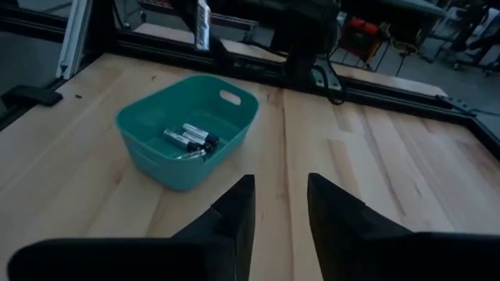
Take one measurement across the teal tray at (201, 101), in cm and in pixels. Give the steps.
True span ≈ 15.9 cm
Edges: (132, 160), (256, 101)
Span in pixels = sqrt((256 - 132)^2 + (160 - 101)^2) = 137 px
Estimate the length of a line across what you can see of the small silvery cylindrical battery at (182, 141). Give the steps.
True span ≈ 5.0 cm
Edges: (163, 132), (198, 150)
Span in pixels = sqrt((198 - 163)^2 + (150 - 132)^2) = 39 px
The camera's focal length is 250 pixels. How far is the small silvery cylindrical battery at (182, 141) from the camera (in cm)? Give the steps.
Distance from the camera = focal length * true span / span in pixels = 250 * 5.0 / 39 = 32.1 cm
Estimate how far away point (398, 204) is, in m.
0.315
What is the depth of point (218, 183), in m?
0.287
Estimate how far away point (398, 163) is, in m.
0.377
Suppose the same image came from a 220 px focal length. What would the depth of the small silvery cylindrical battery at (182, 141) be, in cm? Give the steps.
Distance from the camera = focal length * true span / span in pixels = 220 * 5.0 / 39 = 28.2 cm
